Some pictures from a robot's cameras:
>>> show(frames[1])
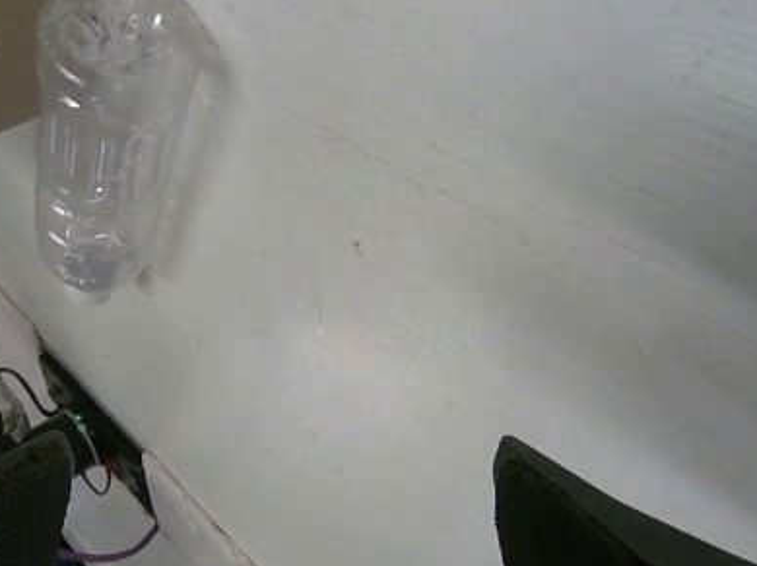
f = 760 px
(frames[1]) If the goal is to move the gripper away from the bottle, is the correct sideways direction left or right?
Right
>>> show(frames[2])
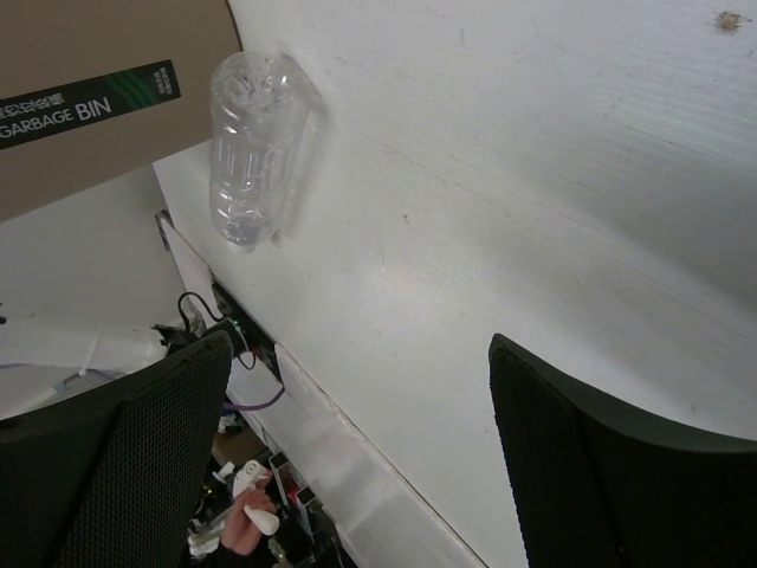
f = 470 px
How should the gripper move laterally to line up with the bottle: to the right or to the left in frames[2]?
Left
